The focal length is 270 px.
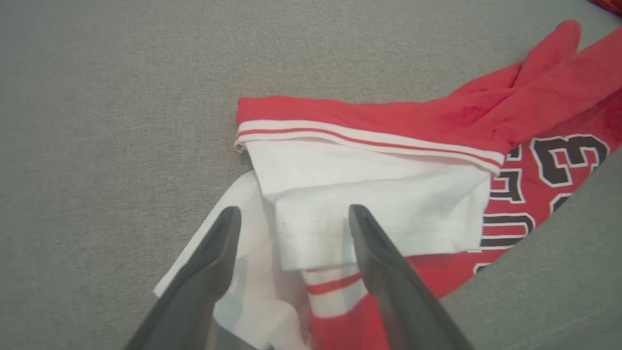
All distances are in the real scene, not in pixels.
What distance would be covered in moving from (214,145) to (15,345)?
15.5cm

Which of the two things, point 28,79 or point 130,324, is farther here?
point 28,79

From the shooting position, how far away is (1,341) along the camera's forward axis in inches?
4.81

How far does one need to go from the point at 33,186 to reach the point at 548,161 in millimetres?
352

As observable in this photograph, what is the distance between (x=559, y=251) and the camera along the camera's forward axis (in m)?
0.197

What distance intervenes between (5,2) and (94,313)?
0.337m

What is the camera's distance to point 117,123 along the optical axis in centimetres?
18.8

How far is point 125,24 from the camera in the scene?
24.4 centimetres

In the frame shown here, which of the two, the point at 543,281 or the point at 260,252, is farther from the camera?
the point at 543,281

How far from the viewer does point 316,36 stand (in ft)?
0.862

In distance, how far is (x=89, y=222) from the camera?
154mm

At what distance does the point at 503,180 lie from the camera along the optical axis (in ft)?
0.649

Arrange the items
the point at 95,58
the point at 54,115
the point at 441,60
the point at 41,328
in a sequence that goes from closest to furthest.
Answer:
the point at 41,328, the point at 54,115, the point at 95,58, the point at 441,60

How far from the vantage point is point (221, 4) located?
0.911 ft

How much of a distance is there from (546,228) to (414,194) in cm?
13.8

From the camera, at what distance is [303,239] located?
12.6 cm

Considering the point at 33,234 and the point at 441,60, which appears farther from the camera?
the point at 441,60

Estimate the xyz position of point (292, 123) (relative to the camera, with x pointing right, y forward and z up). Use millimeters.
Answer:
(-12, 178, 33)

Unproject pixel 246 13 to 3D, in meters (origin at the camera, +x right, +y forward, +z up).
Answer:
(-0.063, 0.272, 0.156)

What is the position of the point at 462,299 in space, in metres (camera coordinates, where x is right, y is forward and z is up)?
(0.097, 0.173, -0.080)

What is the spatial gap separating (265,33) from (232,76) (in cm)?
6.4

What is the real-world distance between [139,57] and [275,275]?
207mm

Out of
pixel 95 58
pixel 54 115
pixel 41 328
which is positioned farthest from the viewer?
pixel 95 58
